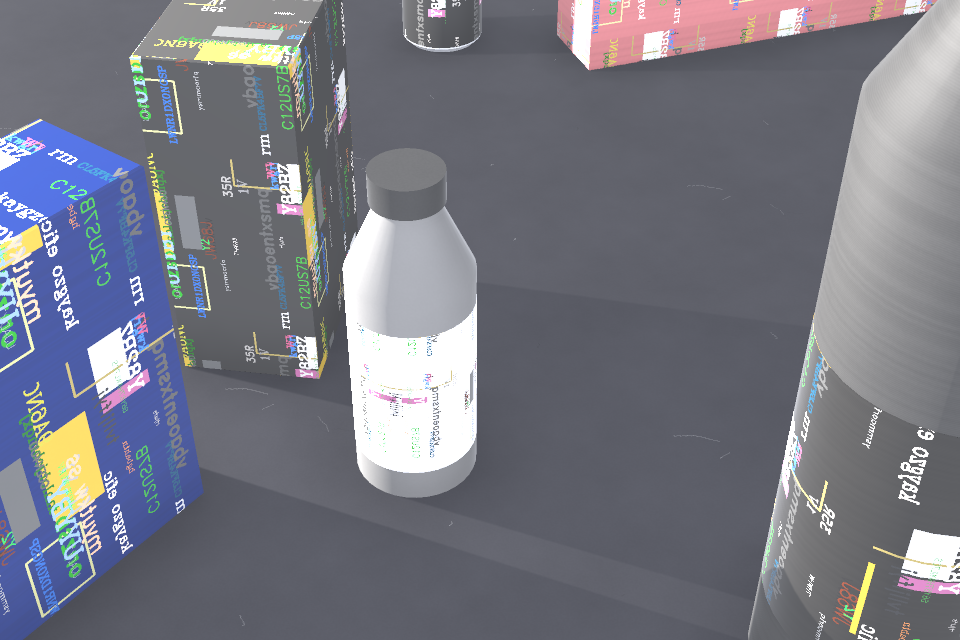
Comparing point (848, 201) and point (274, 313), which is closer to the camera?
point (848, 201)

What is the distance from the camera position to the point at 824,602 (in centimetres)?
43.0

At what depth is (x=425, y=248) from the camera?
19.33 inches

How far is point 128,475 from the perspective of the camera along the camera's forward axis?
20.26 inches

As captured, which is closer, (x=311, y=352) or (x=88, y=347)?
(x=88, y=347)

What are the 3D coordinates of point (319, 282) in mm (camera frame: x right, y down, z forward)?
(-73, -17, 600)

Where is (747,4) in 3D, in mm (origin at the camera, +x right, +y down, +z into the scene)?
(177, -209, 869)

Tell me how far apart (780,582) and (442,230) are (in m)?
0.176

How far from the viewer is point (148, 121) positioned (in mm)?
541

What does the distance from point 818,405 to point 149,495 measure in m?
0.273

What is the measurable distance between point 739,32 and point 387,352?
1.549 ft

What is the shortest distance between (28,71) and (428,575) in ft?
1.645

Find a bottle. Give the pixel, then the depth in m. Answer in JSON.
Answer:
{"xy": [412, 331], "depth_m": 0.502}

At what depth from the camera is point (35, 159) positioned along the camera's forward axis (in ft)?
1.510

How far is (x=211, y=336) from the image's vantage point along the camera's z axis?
0.611m

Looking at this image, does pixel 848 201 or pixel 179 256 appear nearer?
pixel 848 201

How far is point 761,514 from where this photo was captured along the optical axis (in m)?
0.552

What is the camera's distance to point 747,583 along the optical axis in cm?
52.3
